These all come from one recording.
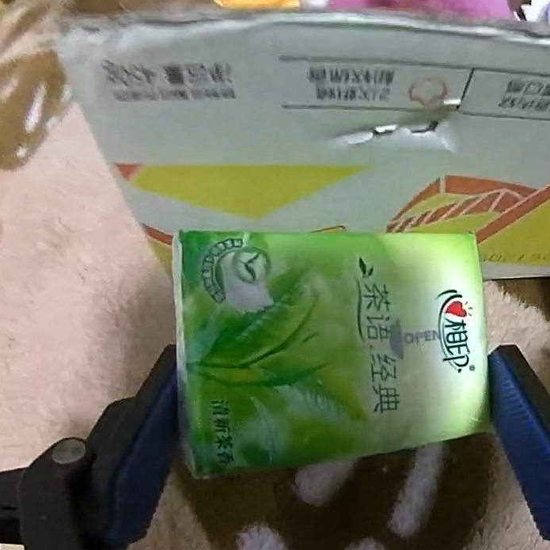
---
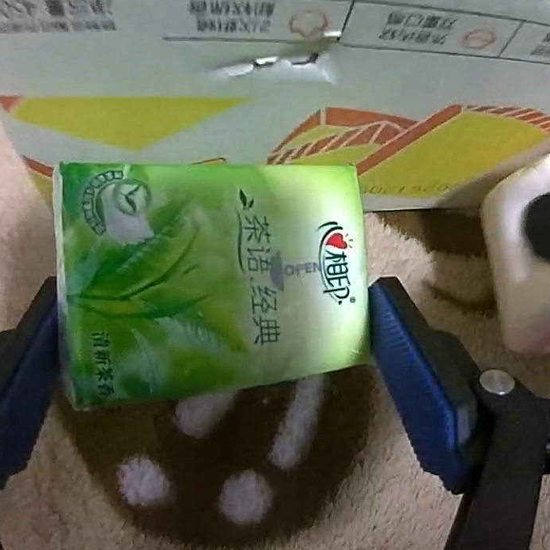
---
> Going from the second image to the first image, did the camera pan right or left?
left
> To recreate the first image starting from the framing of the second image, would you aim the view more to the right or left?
left
